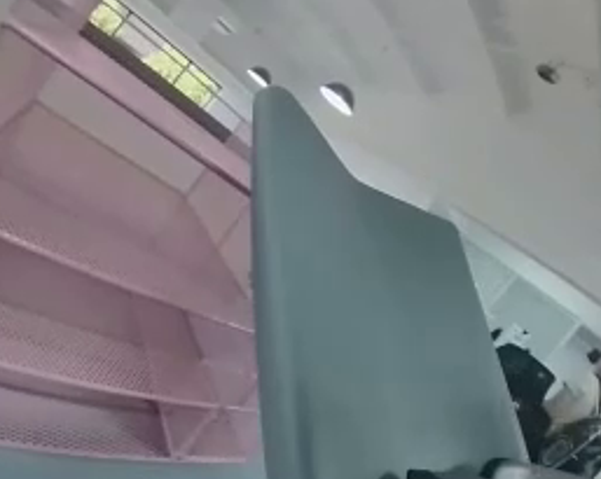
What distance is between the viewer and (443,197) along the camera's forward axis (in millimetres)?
4060

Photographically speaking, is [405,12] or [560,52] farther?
[405,12]

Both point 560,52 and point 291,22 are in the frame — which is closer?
point 560,52

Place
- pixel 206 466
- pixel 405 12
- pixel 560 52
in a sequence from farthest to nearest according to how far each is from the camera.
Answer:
pixel 405 12 → pixel 560 52 → pixel 206 466

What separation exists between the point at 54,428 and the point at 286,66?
6148 mm

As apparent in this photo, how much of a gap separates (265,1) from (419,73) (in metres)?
2.389

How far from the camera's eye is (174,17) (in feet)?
18.171

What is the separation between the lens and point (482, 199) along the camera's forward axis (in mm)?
3746

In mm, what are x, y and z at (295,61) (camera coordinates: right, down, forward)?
(-124, -2801, 5403)

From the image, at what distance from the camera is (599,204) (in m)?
2.857

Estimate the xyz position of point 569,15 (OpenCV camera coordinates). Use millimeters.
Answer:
(2070, -1936, 2177)

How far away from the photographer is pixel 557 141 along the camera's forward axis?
10.961 feet

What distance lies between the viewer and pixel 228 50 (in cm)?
597.5

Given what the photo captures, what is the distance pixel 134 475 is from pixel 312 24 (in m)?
5.375

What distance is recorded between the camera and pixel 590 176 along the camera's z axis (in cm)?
300.4

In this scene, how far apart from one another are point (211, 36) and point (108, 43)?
612.2 centimetres

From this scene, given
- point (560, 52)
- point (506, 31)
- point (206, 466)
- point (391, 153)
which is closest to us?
point (206, 466)

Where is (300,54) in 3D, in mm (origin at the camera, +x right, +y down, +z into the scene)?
(-54, -2832, 5228)

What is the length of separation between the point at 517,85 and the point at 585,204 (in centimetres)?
150.3

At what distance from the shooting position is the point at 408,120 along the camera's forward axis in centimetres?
469.9

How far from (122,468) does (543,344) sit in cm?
509.4

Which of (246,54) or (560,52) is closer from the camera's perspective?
(560,52)

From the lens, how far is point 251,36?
17.768ft
